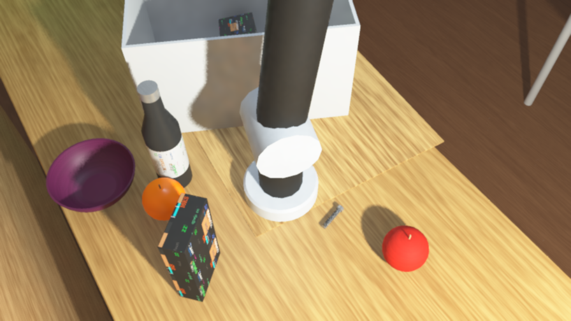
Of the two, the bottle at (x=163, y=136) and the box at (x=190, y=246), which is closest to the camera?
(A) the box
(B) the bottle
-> A
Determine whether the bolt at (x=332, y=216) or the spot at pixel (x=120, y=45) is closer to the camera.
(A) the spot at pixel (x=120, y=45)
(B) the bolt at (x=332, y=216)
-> B
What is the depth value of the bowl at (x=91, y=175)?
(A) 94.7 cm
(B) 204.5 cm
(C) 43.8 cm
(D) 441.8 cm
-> A
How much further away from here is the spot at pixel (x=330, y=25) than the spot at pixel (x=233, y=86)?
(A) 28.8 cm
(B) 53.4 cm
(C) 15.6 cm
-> C
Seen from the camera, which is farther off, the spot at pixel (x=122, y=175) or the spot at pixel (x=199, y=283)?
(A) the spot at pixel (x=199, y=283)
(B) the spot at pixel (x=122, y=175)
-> B
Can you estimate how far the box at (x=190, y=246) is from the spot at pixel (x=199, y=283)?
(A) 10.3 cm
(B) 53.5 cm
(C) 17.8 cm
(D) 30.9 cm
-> A
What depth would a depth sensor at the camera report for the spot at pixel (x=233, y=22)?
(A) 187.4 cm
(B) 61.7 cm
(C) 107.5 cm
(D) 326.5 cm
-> C
